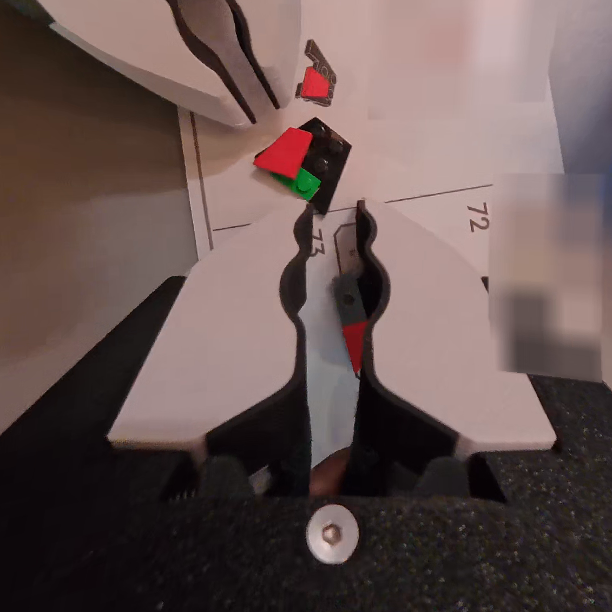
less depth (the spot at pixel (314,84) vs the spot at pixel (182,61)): the spot at pixel (182,61)
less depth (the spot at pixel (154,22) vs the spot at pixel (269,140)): the spot at pixel (154,22)
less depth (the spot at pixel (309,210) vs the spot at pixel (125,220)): the spot at pixel (309,210)
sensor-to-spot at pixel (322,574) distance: 5.2cm
